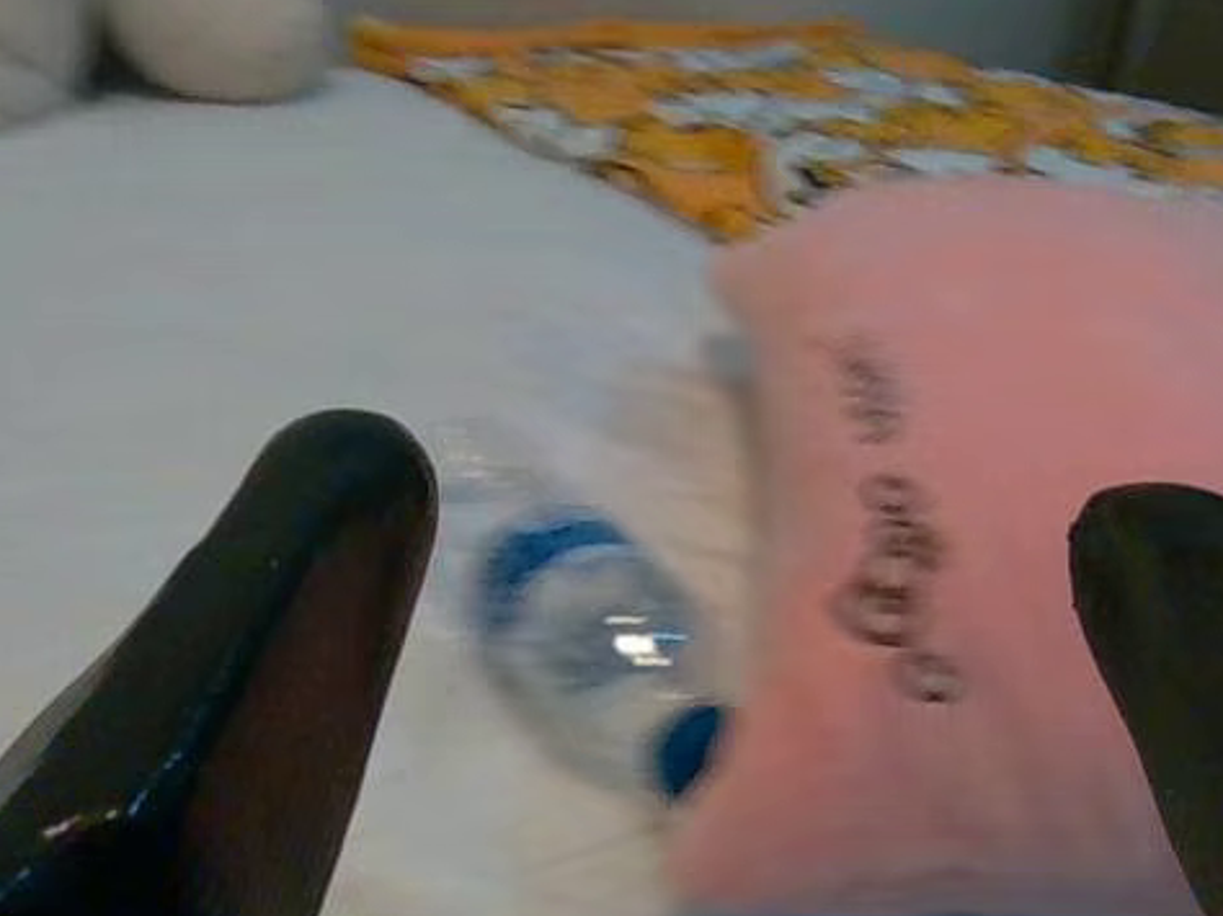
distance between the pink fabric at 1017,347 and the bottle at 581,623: 0.16m.
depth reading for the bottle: 0.33m.
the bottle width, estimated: 0.06m.
